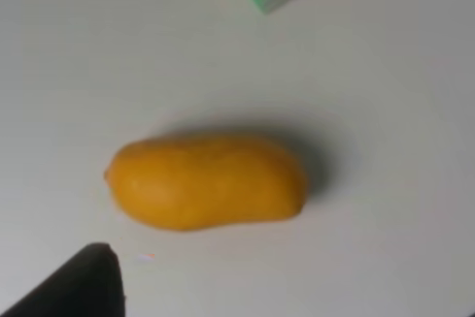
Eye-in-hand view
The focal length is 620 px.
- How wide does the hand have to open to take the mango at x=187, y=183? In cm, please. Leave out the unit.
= 6
